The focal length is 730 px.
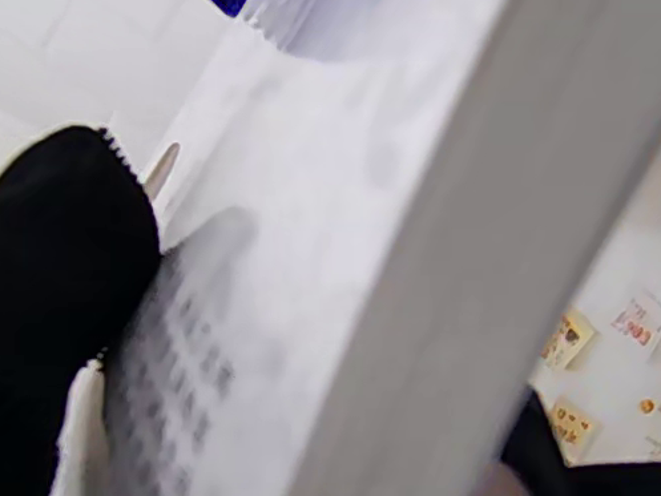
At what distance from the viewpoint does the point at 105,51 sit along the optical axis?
20.21 inches

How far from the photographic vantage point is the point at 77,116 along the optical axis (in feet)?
1.685

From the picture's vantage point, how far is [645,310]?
0.571 metres

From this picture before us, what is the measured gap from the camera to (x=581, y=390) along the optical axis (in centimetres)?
56.4
